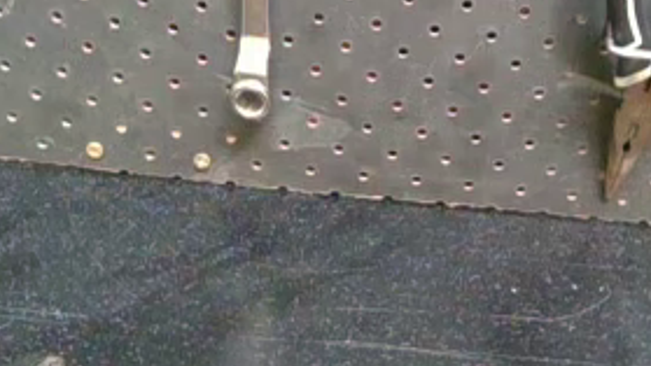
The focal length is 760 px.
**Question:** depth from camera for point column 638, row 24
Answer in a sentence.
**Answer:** Relative to the camera, point column 638, row 24 sits at a depth of 28.9 cm.

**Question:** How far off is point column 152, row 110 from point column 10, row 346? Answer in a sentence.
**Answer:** Going straight from point column 10, row 346 to point column 152, row 110 covers 12.2 cm.

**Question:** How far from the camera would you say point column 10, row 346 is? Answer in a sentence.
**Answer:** From where the picture was taken, point column 10, row 346 is about 30.1 cm away.

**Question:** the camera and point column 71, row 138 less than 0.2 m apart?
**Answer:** no

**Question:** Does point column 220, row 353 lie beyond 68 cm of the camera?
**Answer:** no

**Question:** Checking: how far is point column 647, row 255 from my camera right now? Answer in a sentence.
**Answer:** From where the picture was taken, point column 647, row 255 is about 35.2 cm away.

